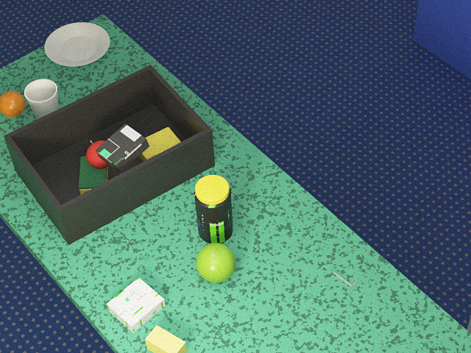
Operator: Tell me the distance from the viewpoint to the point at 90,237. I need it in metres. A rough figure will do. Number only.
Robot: 2.0
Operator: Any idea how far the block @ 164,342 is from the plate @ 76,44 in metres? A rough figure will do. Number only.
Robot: 0.9
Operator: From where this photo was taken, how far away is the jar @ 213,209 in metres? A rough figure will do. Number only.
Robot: 1.9
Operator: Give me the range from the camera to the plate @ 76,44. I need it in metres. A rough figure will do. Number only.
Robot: 2.4
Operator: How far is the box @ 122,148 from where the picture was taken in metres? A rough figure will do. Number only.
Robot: 2.0
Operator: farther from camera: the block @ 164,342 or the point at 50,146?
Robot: point at 50,146
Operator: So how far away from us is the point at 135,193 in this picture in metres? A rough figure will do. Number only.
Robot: 2.0
